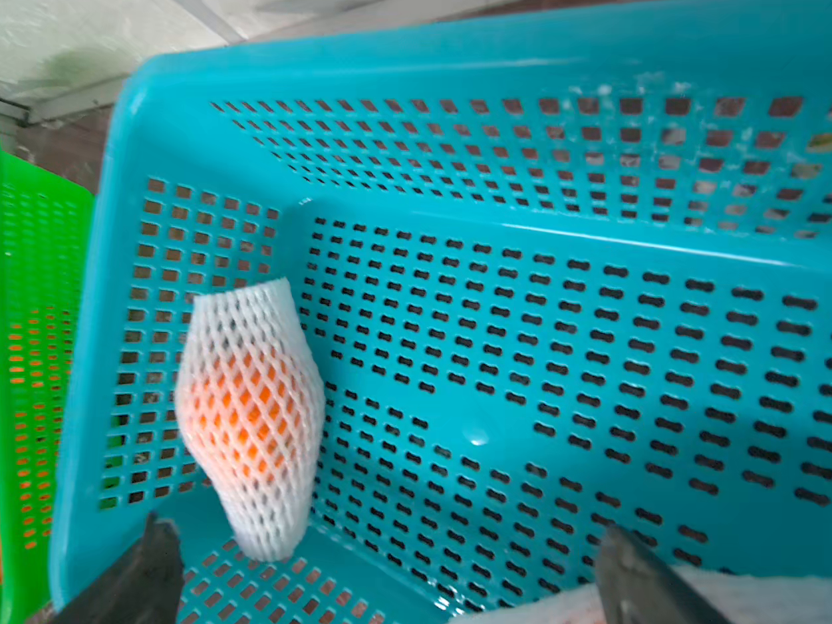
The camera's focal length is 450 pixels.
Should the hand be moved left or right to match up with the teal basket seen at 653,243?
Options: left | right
right
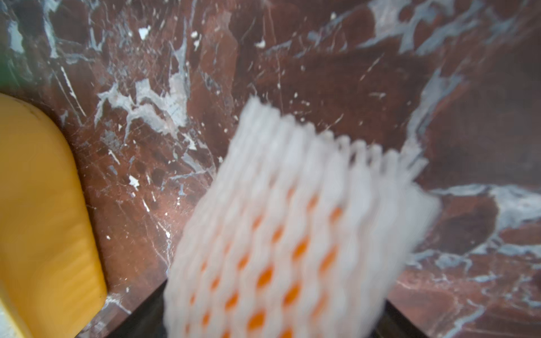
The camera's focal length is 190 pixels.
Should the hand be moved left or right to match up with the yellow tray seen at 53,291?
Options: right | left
left
